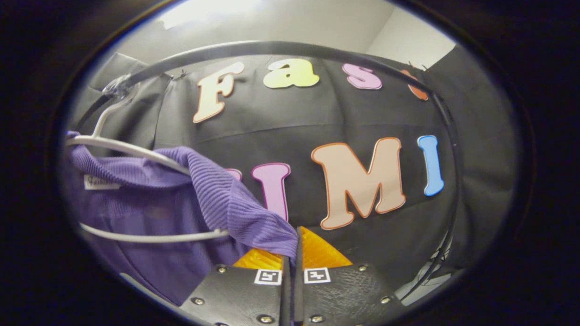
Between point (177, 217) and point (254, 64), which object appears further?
point (254, 64)

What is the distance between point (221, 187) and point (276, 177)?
347 millimetres

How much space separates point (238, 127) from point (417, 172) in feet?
2.331

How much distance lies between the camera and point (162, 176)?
0.103m

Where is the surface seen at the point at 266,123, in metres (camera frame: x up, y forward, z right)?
(0.153, 0.493, -0.079)

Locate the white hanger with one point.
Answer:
(131, 150)

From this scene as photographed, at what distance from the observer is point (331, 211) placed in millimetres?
427

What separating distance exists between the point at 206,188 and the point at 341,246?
19.12 inches

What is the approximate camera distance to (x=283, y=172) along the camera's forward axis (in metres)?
0.453

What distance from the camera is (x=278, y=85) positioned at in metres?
0.540

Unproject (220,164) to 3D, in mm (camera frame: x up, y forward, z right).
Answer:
(-5, 475, -236)

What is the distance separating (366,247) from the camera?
15.75 inches

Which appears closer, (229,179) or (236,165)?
(229,179)

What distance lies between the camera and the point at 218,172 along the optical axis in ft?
0.379

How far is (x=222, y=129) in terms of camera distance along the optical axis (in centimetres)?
49.9

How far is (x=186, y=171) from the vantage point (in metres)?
0.112

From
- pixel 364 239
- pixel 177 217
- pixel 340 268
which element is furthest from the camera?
pixel 364 239

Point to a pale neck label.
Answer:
(100, 182)

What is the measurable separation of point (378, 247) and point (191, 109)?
1008mm
